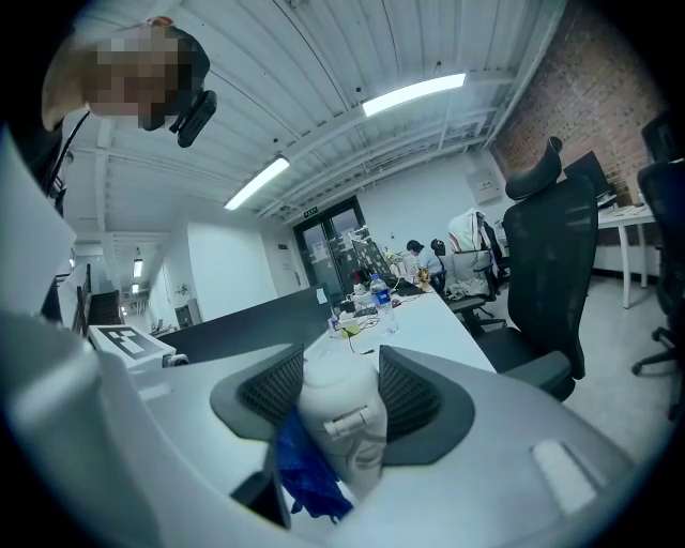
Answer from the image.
(1) Please determine whether the spot at pixel column 321, row 239 is closer to the camera than the spot at pixel column 263, row 259.
Solution: No
(2) Distance of the spot at pixel column 402, row 263 from the lens? I need it in m.
Solution: 2.1 m
(3) distance camera the spot at pixel column 261, row 292
I need it in m.
Solution: 2.7 m
